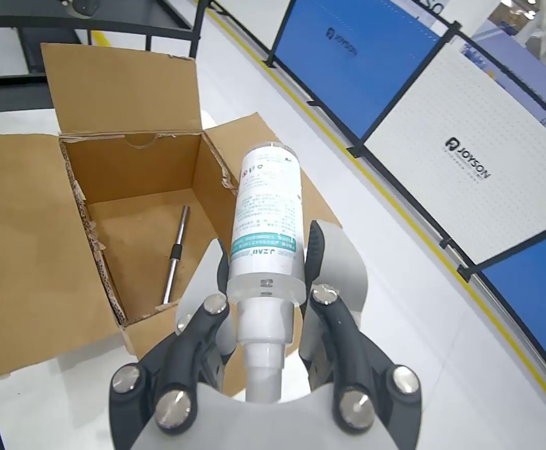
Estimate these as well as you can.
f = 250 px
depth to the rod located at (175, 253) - 47 cm
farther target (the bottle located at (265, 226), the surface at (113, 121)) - The surface at (113, 121)
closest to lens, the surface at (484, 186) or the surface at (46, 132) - The surface at (46, 132)
